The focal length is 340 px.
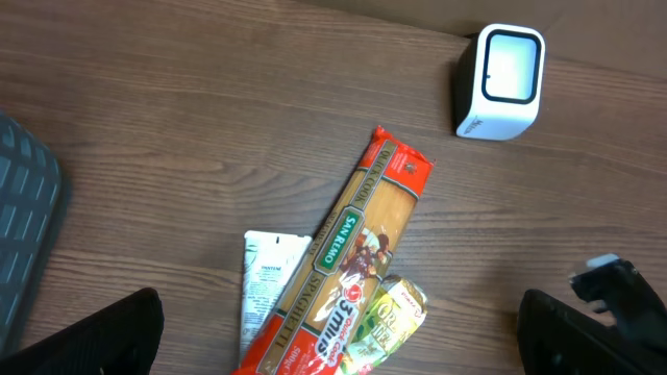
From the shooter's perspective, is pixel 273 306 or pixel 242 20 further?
pixel 242 20

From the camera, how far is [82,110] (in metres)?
0.397

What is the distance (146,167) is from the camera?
0.390 m

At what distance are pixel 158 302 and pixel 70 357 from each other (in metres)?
0.032

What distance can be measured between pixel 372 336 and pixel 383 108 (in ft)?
0.926

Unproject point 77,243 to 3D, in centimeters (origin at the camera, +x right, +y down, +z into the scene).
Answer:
(-27.7, 5.9, 35.9)

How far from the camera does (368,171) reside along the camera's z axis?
0.391 m

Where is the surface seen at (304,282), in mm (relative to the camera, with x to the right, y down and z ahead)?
(-30, 91, 325)

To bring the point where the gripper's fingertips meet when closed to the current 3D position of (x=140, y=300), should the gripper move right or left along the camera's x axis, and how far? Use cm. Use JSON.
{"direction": "left", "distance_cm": 4.8}

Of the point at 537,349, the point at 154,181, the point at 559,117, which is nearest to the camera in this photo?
the point at 537,349

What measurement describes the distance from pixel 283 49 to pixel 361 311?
347 mm

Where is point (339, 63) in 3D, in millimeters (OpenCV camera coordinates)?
(5, -172, 463)

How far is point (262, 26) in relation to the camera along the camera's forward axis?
1.510 feet

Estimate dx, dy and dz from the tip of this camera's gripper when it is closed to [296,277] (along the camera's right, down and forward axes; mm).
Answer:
(-38, 55, 242)

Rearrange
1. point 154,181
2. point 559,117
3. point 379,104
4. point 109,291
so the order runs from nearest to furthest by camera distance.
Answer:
point 109,291 → point 154,181 → point 379,104 → point 559,117

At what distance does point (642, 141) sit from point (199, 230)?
64.0 centimetres

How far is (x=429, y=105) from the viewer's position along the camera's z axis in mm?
466

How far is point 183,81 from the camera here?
1.391 ft

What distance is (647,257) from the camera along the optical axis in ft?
1.492

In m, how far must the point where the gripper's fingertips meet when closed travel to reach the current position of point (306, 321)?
0.228

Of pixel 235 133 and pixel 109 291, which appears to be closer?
pixel 109 291

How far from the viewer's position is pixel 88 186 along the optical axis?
1.232 feet

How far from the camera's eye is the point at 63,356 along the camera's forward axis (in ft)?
0.201

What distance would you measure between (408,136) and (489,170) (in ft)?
0.392

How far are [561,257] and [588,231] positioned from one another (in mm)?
59

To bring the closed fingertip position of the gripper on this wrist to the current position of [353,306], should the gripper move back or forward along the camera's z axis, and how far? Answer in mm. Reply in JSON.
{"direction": "forward", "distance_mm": 223}
